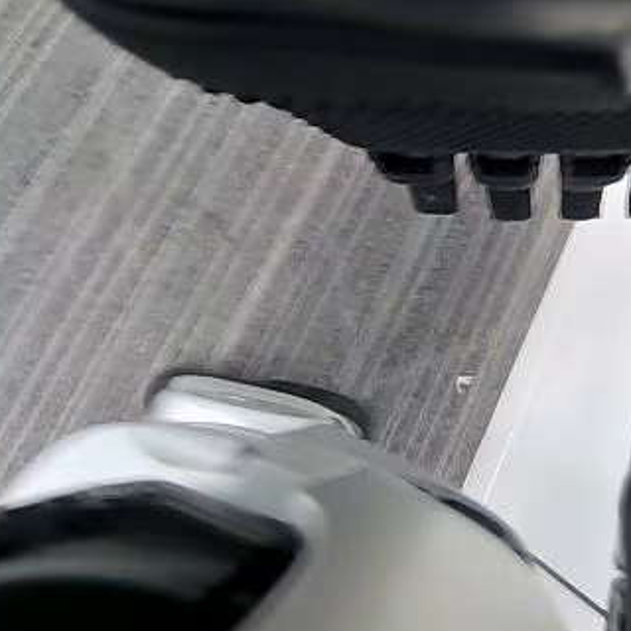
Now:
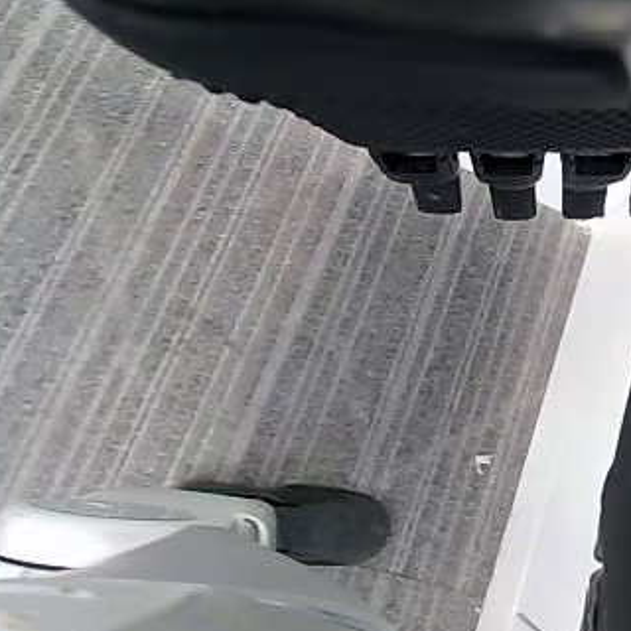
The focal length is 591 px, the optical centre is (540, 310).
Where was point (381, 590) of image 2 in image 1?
hidden
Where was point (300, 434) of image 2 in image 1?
[289, 334]
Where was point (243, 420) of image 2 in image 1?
[235, 314]
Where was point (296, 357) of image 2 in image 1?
[292, 260]
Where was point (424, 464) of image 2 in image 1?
[407, 377]
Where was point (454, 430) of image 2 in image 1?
[439, 349]
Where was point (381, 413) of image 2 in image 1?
[370, 323]
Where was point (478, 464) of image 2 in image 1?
[458, 383]
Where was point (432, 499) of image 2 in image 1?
[411, 411]
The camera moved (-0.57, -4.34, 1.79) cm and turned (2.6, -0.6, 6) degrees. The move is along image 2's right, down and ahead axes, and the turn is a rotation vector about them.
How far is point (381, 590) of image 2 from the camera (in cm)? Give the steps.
Match in image 1: hidden, so can't triangulate
Estimated depth ≈ 56.6 cm
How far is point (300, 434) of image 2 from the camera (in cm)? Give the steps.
Match in image 1: (289, 334)
Lens distortion: small
Corrected for the turn = (289, 334) rotated by (-2.6, 0.6, -6) degrees = (301, 387)
Disparity in y = 387 - 434 = -47 px
Pixels from centre = 387 - 310 = 77 px
Depth = (focal length * move down - pixels from centre * move ahead) / disparity = (591 * (-4.34) - 77 * 1.79) / (-47) = (-2564.94 - 137.83) / (-47) = -2702.77 / (-47) = 57.5 cm
